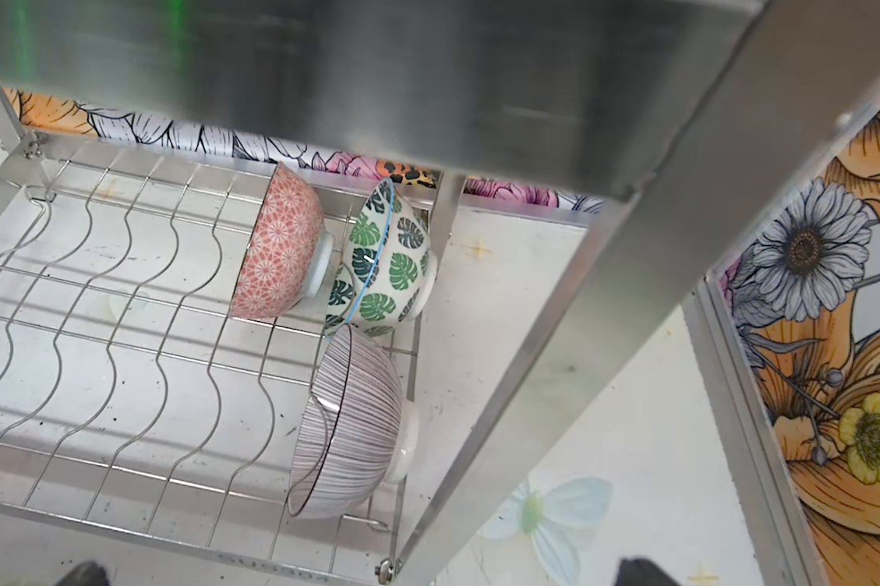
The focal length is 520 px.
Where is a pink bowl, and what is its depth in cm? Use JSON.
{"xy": [291, 219], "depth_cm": 35.6}
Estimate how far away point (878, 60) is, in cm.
6.5
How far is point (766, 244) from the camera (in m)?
0.536
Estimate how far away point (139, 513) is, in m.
0.361
